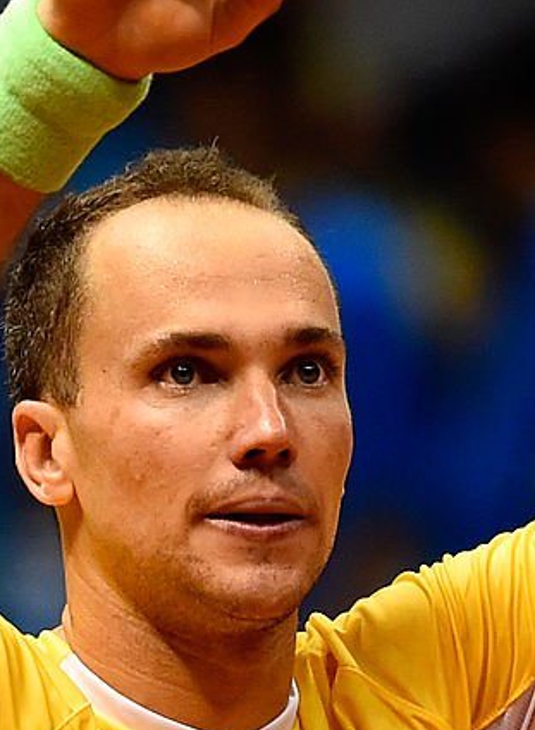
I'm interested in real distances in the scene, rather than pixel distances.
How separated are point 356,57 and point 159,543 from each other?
7479 millimetres

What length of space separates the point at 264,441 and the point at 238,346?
0.17 m

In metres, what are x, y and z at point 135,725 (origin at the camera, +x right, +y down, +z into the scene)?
(-0.14, 0.38, 5.52)

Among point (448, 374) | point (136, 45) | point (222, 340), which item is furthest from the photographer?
point (448, 374)

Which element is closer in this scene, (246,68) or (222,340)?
(222,340)

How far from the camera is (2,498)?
1125 cm

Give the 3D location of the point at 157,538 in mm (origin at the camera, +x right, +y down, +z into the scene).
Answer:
(-116, 181, 5452)

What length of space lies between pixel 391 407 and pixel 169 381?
6.09 m

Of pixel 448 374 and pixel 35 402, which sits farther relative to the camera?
pixel 448 374

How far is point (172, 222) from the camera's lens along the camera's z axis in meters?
5.68

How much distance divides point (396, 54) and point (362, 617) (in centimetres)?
698

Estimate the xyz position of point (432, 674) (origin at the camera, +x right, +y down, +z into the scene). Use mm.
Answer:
(188, 352, 5912)

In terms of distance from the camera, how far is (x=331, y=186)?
12.6 m

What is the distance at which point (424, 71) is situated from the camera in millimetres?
12852

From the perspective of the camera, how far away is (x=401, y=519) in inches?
451

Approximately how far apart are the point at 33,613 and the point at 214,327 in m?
5.01

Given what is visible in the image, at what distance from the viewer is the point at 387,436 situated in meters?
11.6

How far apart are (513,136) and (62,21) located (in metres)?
7.95

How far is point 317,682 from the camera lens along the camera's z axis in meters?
5.87

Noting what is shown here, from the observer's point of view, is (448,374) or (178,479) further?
(448,374)

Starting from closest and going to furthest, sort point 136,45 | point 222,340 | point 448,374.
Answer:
point 136,45
point 222,340
point 448,374

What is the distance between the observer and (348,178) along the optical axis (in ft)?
41.6

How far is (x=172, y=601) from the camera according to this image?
547 centimetres
